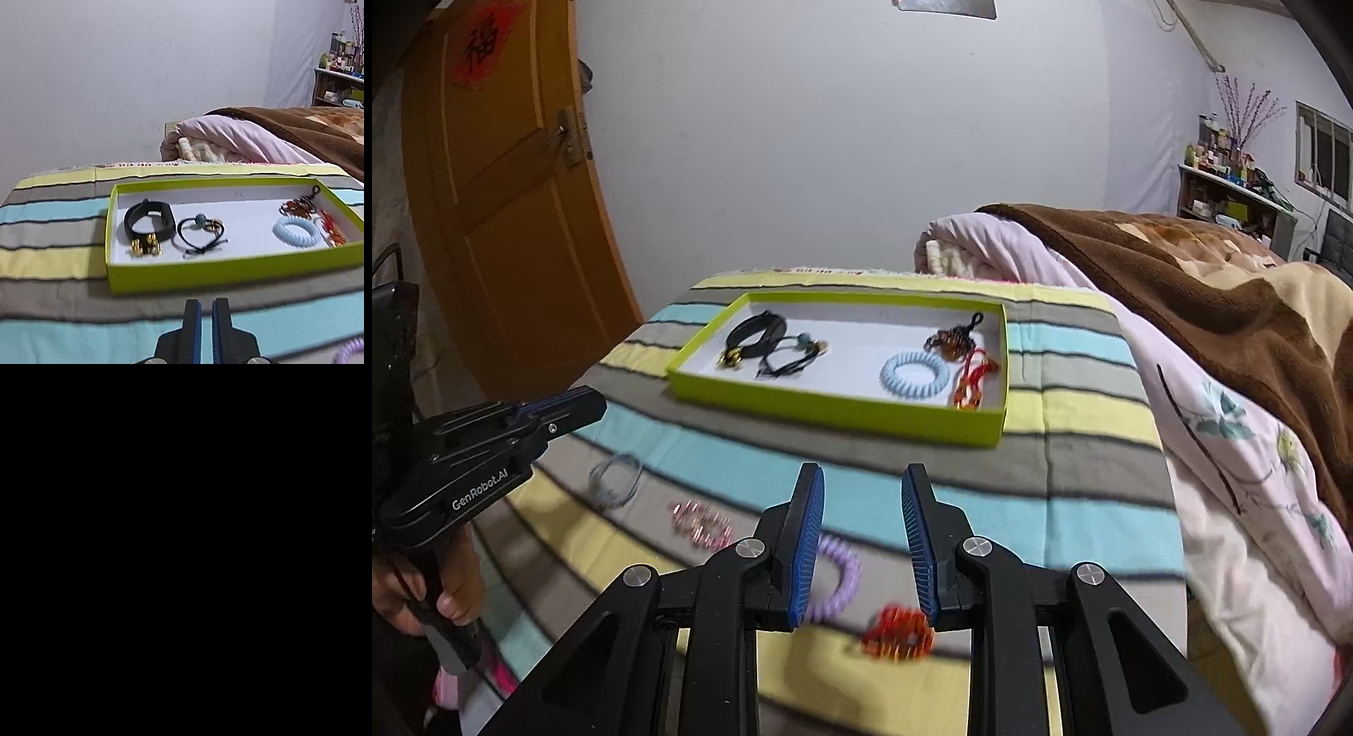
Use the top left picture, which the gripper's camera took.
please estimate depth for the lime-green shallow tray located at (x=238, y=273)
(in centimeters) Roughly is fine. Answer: 24 centimeters.
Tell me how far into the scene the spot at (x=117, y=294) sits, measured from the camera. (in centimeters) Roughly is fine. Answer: Approximately 23 centimeters.
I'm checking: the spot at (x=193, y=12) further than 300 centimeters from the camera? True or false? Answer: False
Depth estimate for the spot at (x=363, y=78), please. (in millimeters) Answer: Roughly 2017 millimeters from the viewpoint.
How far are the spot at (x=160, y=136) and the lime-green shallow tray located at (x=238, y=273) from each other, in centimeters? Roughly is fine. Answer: Roughly 135 centimeters.
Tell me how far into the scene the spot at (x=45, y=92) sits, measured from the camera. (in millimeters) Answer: 1096 millimeters.
